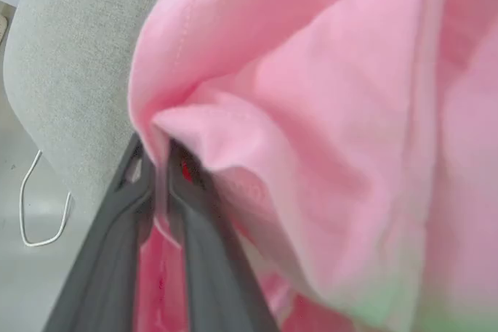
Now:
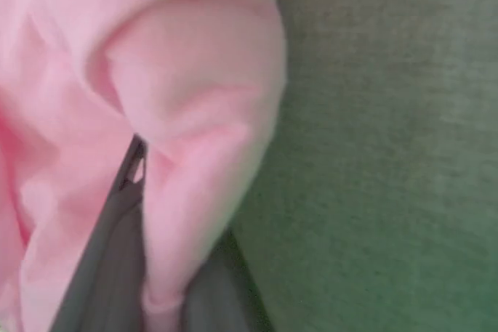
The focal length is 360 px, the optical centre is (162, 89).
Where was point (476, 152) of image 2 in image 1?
out of view
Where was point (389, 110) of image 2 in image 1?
out of view
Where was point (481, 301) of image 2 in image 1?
out of view
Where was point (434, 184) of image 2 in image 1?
out of view
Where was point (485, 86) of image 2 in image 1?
out of view
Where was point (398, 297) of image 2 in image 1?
out of view
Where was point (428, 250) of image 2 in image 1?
out of view
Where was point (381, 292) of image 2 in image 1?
out of view
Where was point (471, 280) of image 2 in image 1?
out of view
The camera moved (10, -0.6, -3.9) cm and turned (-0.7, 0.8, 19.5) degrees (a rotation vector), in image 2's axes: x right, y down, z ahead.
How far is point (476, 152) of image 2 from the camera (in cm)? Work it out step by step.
Match in image 1: out of view, so can't triangulate
Depth ≈ 7.0 cm
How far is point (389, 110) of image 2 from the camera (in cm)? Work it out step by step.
Match in image 1: out of view, so can't triangulate
Depth ≈ 8.1 cm
